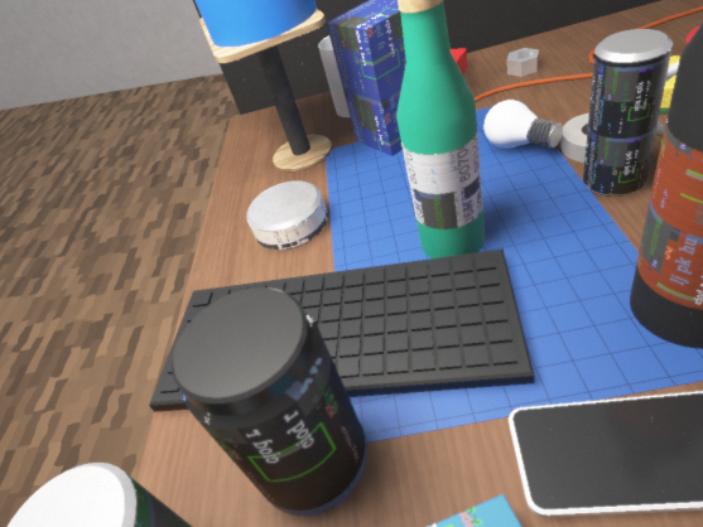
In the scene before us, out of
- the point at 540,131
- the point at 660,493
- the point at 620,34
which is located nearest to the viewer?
the point at 660,493

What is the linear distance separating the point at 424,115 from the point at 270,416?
0.785 ft

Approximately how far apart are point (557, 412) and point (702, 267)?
0.122 m

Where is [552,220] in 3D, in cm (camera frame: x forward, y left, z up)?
(46.6, -18.6, 4.0)

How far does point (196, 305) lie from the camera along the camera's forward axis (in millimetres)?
473

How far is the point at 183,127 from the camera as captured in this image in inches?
107.87

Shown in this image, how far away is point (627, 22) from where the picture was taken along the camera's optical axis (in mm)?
721

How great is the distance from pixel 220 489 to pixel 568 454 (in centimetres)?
23.4

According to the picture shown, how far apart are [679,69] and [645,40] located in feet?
0.527

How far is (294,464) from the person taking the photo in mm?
270

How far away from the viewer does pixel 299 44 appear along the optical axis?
853mm

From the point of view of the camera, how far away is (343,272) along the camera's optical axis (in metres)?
0.460

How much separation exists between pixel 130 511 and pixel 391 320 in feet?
0.750

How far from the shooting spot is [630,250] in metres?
0.418

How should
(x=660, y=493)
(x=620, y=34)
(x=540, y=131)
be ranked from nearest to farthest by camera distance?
(x=660, y=493) < (x=620, y=34) < (x=540, y=131)

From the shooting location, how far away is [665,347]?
34.9 cm

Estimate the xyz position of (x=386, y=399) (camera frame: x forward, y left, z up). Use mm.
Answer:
(370, -26, -101)

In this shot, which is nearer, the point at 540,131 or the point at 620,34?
the point at 620,34

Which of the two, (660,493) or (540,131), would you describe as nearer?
(660,493)

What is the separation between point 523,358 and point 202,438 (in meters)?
0.249

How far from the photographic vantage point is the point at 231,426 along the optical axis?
0.240 m

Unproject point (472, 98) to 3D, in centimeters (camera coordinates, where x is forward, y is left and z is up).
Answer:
(37.4, -9.0, 12.3)
